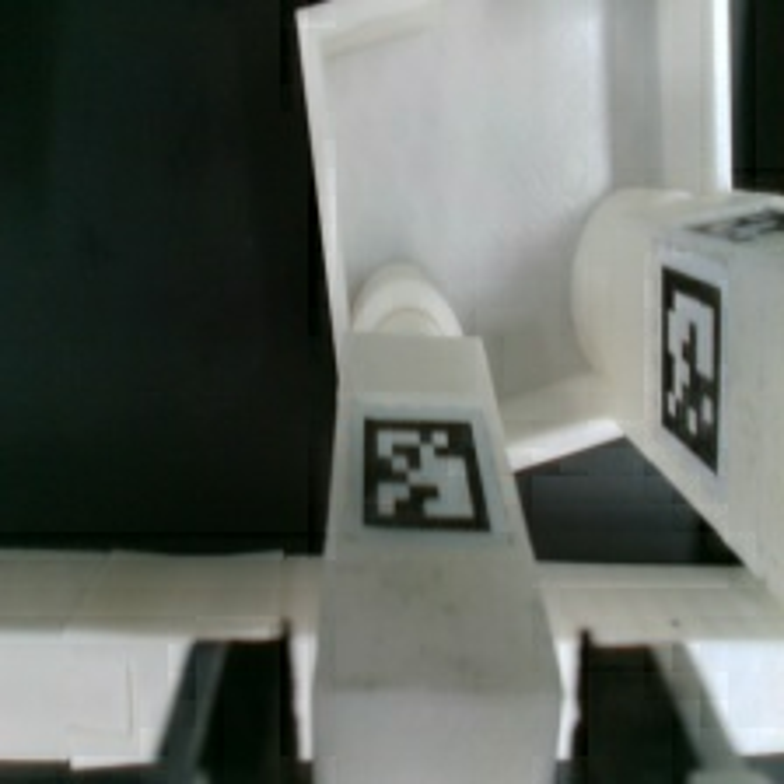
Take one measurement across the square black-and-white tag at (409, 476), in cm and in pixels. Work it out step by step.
Real size ≈ 1.9 cm
Edges: (365, 476), (481, 476)
Size in the image = 481 - 365 = 116 px
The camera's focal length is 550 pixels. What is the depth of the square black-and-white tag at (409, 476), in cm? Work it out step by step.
Distance = focal length · real size / size in the image = 550 · 1.9 / 116 = 9.0 cm
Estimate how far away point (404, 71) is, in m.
0.155
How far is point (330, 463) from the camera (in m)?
0.168
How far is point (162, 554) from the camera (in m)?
0.166
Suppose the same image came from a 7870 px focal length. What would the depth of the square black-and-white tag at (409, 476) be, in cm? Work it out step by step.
Distance = focal length · real size / size in the image = 7870 · 1.9 / 116 = 128.9 cm
